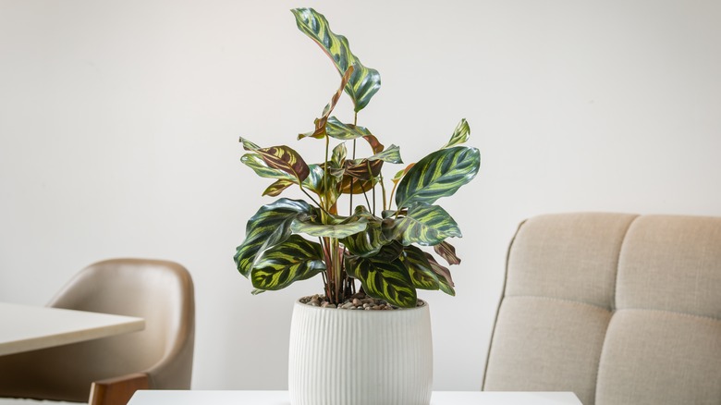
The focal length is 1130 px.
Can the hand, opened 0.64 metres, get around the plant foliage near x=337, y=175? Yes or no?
Yes
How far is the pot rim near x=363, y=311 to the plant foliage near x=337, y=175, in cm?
Taking depth into account, the pot rim near x=363, y=311 and the plant foliage near x=337, y=175 are 17.9 centimetres apart.
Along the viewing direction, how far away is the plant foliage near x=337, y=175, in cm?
Seen from the camera, the plant foliage near x=337, y=175 lies at a depth of 146.2 centimetres.
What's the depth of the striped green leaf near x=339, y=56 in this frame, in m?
The striped green leaf near x=339, y=56 has a depth from the camera of 1.509 metres.
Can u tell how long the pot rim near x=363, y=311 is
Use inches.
The physical length of the pot rim near x=363, y=311 comes to roughly 6.9 inches.
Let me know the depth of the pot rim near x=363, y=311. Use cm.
The pot rim near x=363, y=311 is at a depth of 142.9 centimetres.
